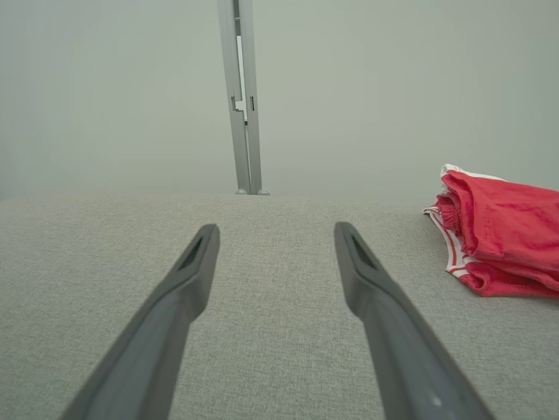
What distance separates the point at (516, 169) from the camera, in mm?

740 mm

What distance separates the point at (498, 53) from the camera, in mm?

635 mm

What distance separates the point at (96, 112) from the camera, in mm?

834 mm

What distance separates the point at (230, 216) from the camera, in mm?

436 mm

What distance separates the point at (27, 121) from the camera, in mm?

881 mm

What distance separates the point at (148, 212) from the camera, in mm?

461 mm

